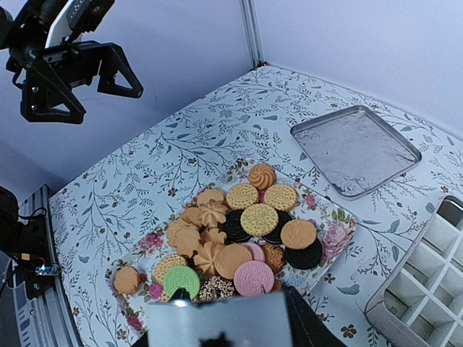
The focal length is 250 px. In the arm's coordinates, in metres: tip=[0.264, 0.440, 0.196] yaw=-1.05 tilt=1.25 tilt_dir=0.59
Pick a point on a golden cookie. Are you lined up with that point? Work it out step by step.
Golden cookie: at (259, 218)
Going straight down, the gripper lands at: (269, 342)
Gap right in the picture ~ 0.001 m
Gap up in the picture ~ 0.149 m
Picture right, in the arm's axes = (cos(yaw), sin(yaw)) = (cos(-1.05), sin(-1.05)) = (0.498, -0.867)
Picture up, in the arm's axes = (-sin(yaw), cos(yaw)) = (0.867, 0.498)
Move = gap right * picture right + gap up * picture up = 0.001 * (0.498, -0.867) + 0.149 * (0.867, 0.498) = (0.130, 0.073) m
Goal = tip + move = (0.264, 0.440) + (0.130, 0.073) = (0.394, 0.513) m
Length of the move = sqrt(0.130**2 + 0.073**2) = 0.149 m
Lined up (within 0.02 m)? 0.149 >= 0.02, so no
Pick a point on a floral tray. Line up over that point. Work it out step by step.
Floral tray: at (335, 222)
Going straight down, the gripper lands at: (269, 342)
Gap right in the picture ~ 0.101 m
Gap up in the picture ~ 0.139 m
Picture right, in the arm's axes = (cos(yaw), sin(yaw)) = (cos(-1.05), sin(-1.05)) = (0.498, -0.867)
Picture up, in the arm's axes = (-sin(yaw), cos(yaw)) = (0.867, 0.498)
Move = gap right * picture right + gap up * picture up = 0.101 * (0.498, -0.867) + 0.139 * (0.867, 0.498) = (0.171, -0.018) m
Goal = tip + move = (0.264, 0.440) + (0.171, -0.018) = (0.435, 0.422) m
Length of the move = sqrt(0.171**2 + (-0.018)**2) = 0.172 m
Lined up to begin with (within 0.02 m)? 0.172 >= 0.02, so no
